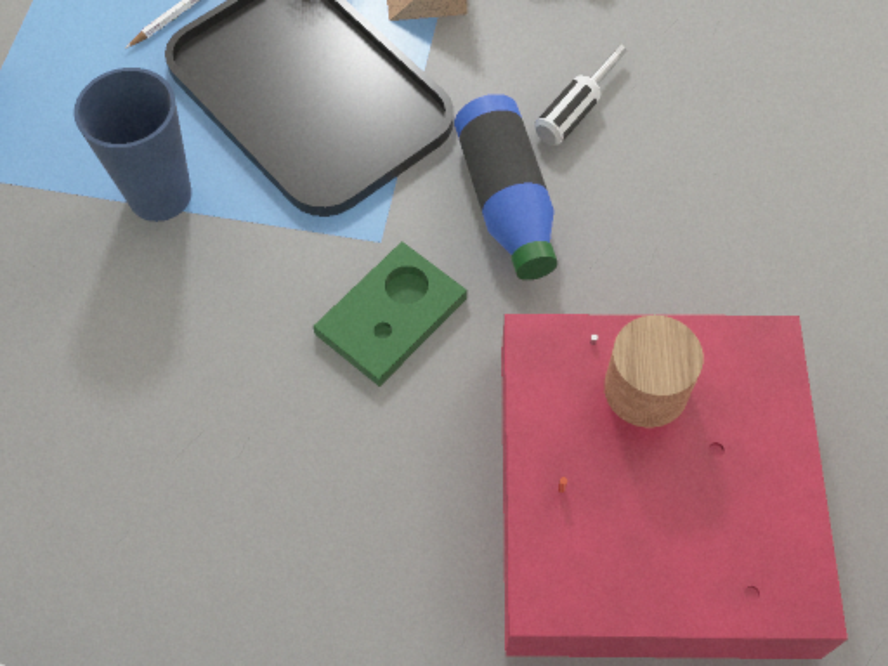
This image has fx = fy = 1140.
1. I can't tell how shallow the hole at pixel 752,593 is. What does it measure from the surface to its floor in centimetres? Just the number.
0.3
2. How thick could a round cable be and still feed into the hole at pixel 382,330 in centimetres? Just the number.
1.3
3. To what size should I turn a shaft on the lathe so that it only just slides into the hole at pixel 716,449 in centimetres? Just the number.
1.0
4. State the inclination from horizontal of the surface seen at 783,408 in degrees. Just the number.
0
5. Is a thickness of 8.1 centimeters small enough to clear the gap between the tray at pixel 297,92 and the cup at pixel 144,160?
no
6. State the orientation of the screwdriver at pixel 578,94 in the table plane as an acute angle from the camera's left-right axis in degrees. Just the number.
53
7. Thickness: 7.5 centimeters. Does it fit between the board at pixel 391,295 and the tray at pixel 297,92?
no
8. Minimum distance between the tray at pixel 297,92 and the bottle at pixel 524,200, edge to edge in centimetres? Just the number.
0.8
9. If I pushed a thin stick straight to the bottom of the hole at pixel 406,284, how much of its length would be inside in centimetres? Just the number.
1.1
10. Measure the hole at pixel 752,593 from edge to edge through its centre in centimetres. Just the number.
0.9
